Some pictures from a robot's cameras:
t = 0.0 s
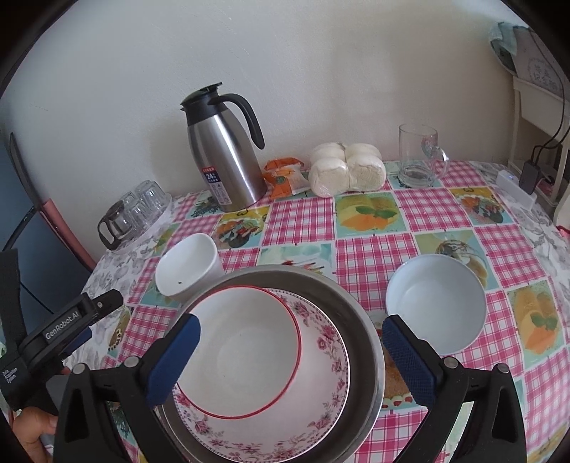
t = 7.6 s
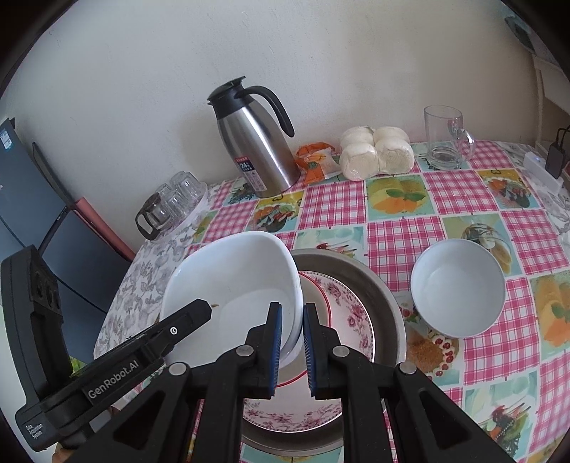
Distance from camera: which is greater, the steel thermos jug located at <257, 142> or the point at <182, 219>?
the point at <182, 219>
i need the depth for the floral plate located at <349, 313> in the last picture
21.7 cm
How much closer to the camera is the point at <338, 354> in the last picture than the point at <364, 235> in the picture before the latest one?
24.9 cm
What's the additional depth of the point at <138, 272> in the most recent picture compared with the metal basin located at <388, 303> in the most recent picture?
37.8 cm
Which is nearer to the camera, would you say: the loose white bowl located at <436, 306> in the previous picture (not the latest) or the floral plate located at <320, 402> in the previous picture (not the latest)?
the floral plate
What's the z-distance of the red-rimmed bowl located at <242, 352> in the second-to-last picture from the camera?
19.9 cm
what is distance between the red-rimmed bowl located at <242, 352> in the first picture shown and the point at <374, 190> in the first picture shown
36.1 cm
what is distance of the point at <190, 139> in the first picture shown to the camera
37.2 cm
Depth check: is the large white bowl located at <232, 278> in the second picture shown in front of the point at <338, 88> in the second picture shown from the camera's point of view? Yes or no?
yes
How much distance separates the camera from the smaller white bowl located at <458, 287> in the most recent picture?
19.3 cm
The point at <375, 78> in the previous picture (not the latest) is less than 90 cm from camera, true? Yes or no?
yes
